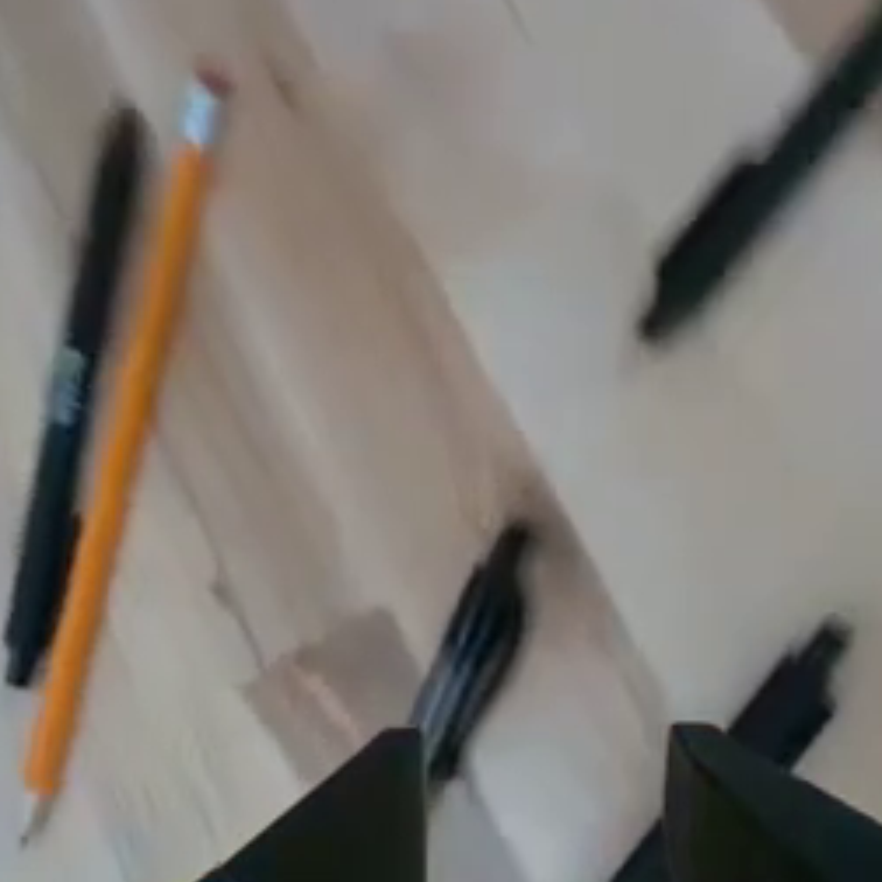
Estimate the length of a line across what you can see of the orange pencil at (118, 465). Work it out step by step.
Real size ~ 19.1 cm
Opposite edges: (24, 842), (216, 74)
Size in the image = sqrt((216 - 24)**2 + (842 - 74)**2) = 792 px
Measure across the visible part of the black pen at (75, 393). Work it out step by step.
Real size ~ 14.3 cm
Opposite edges: (23, 682), (126, 111)
Size in the image = sqrt((126 - 23)**2 + (682 - 111)**2) = 580 px
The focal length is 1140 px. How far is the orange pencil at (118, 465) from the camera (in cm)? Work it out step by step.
Depth = focal length * real size / size in the image = 1140 * 19.1 / 792 = 27.5 cm
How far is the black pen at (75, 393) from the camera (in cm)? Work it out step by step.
Depth = focal length * real size / size in the image = 1140 * 14.3 / 580 = 28.1 cm
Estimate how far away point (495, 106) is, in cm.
24.9
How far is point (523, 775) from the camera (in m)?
0.232
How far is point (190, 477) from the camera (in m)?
0.266
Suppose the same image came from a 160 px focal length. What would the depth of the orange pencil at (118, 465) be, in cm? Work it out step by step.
Depth = focal length * real size / size in the image = 160 * 19.1 / 792 = 3.9 cm
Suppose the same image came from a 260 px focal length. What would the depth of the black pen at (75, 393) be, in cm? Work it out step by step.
Depth = focal length * real size / size in the image = 260 * 14.3 / 580 = 6.4 cm
